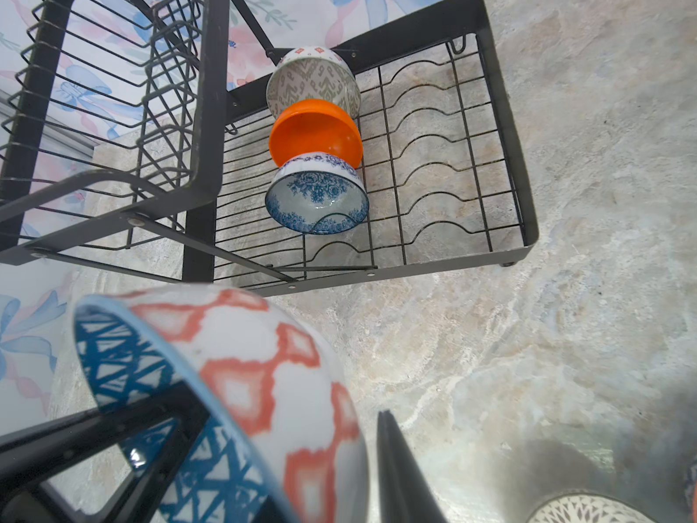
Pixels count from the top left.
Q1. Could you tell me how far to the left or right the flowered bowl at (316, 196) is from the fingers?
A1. 3.8cm to the left.

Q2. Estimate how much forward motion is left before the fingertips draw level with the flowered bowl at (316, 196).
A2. 31.6cm.

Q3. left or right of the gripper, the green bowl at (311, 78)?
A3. Left.

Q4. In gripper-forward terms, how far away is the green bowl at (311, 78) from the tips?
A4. 31.9cm.

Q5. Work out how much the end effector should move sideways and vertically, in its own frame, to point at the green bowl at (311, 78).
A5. 3.7cm to the left, then 11.0cm up.

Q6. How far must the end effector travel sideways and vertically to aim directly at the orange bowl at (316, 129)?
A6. 3.3cm to the left, then 6.2cm up.

